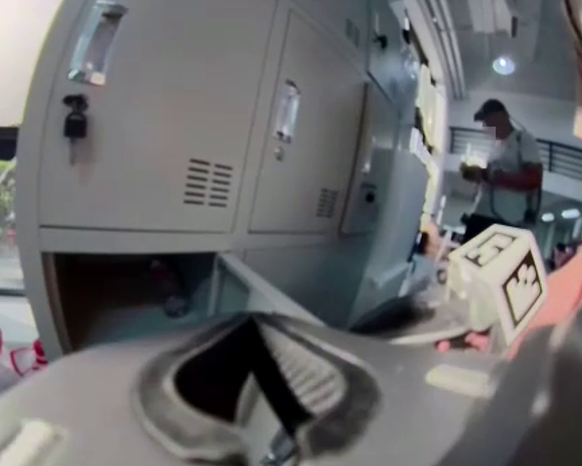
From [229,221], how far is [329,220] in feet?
0.902

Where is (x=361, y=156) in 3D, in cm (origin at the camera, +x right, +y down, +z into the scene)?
(19.3, -19.8, 51.7)

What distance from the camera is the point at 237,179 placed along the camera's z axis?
28.8 cm

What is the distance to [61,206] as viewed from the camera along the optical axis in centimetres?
13.2

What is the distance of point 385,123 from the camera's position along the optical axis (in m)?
0.593

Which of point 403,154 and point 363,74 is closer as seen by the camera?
point 363,74

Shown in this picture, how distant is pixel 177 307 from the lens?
391mm

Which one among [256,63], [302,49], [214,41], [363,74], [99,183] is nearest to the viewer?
[99,183]

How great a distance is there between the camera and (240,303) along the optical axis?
301 mm

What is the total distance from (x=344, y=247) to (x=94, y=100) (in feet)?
2.049

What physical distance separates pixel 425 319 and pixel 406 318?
0.74 inches

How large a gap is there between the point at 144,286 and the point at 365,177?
681mm

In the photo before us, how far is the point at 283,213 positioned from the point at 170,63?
0.977 ft

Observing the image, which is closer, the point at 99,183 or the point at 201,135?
the point at 99,183

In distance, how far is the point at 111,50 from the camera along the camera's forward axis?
0.113 metres

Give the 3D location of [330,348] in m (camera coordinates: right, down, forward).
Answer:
(0.015, 0.042, 0.071)

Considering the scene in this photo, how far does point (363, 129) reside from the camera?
1.639ft

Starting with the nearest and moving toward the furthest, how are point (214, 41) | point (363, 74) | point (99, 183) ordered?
point (99, 183) → point (214, 41) → point (363, 74)

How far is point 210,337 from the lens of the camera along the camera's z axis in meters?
0.081

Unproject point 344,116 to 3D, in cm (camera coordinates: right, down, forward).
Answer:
(13.2, -26.7, 43.1)

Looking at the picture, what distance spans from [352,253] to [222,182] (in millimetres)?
507

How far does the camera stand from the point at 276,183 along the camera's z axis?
34.6 centimetres
